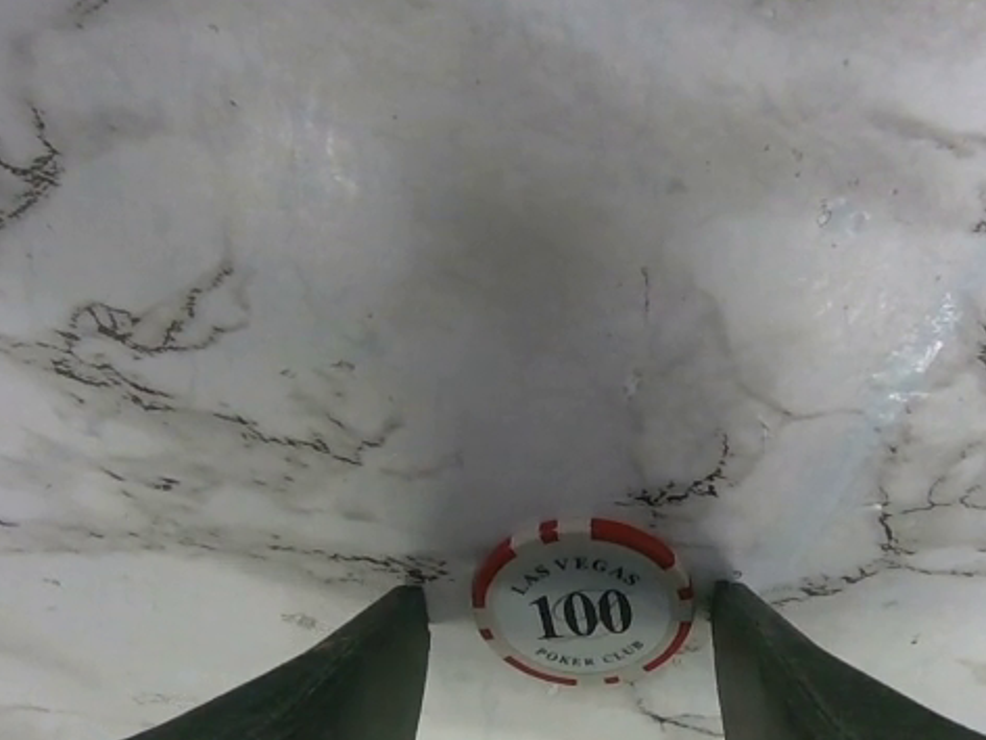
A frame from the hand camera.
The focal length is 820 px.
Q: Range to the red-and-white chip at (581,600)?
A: 149 mm.
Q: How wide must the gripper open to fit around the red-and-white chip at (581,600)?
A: 40 mm.
